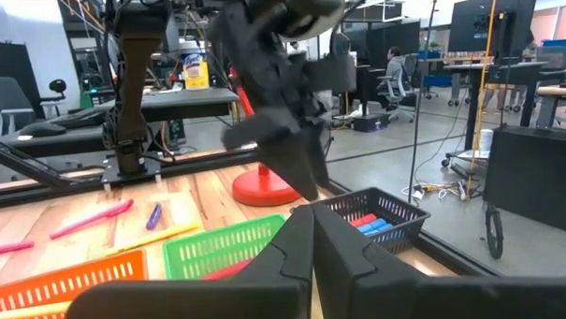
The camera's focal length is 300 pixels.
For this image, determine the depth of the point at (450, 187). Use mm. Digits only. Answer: 2440
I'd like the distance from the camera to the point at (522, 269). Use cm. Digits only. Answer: 149.2
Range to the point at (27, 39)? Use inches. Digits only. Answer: 148.4
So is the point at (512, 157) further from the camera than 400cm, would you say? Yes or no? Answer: No
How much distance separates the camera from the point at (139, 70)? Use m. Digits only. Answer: 0.566
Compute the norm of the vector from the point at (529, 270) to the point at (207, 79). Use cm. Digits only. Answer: 184.1
